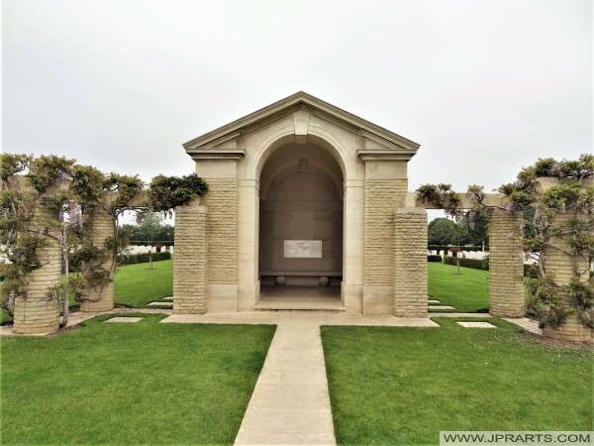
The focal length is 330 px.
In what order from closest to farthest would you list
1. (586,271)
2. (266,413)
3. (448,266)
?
(266,413), (586,271), (448,266)

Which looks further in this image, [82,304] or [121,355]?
[82,304]

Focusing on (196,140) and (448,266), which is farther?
(448,266)

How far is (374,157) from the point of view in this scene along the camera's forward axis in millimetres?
11289

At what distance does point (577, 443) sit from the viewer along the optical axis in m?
4.20

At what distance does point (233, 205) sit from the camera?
1142 centimetres

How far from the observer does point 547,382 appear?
588 centimetres

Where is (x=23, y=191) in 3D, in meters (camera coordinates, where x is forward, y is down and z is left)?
(8.74, -0.82, 7.19)

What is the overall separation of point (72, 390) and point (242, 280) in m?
6.39

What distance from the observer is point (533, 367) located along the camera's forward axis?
21.7ft

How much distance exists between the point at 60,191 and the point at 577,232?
43.4 ft

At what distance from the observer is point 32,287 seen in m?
8.79

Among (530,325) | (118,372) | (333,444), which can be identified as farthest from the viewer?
(530,325)

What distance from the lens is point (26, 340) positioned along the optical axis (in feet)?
26.7

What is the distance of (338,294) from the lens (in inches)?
555

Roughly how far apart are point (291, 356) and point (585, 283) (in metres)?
7.23

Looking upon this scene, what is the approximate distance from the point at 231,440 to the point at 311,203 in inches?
506

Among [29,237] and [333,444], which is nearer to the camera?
[333,444]

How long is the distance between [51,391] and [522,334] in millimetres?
10584

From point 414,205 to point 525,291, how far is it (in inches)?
313

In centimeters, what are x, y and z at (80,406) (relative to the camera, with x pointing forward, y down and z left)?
(487, 268, 316)

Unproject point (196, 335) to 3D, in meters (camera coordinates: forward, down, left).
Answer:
(8.50, 2.87, 2.56)

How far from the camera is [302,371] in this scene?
20.3ft
